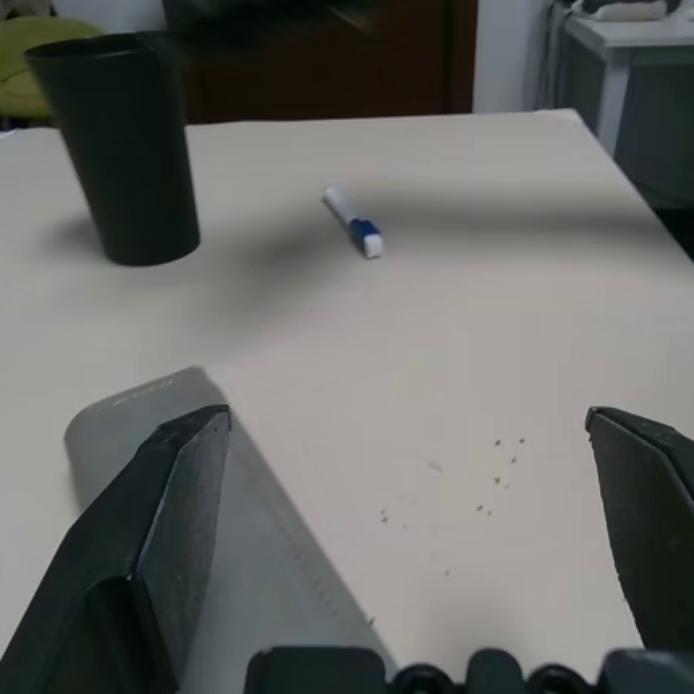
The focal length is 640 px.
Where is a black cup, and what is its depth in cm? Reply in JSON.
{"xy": [110, 88], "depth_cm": 35.6}
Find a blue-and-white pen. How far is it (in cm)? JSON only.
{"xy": [366, 235], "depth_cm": 39.7}
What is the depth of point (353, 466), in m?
0.247
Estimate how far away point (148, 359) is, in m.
0.321
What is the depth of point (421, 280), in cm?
37.2
